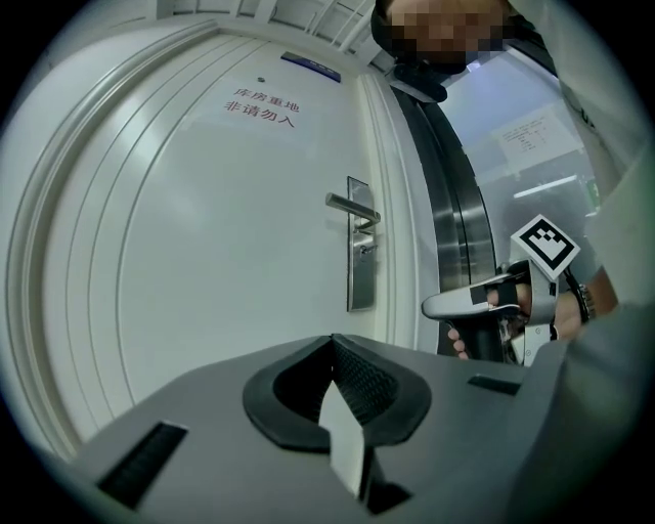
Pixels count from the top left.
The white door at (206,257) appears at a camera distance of 20.7cm.
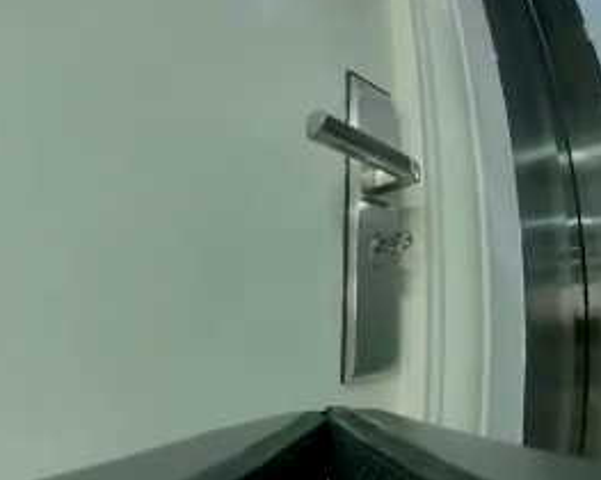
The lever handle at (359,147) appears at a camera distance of 26.4cm.
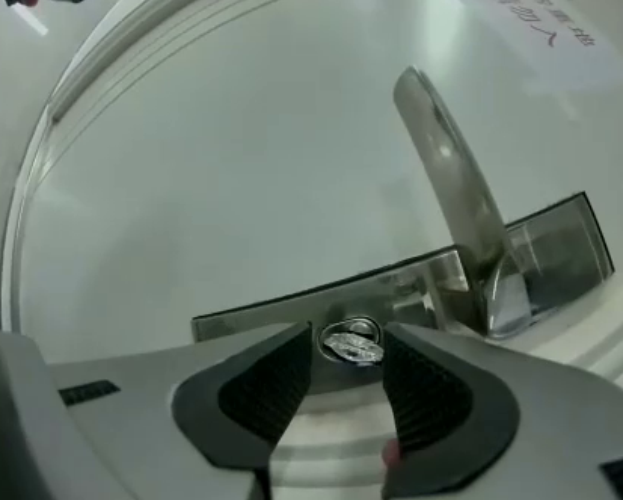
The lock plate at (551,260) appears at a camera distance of 10.4cm.
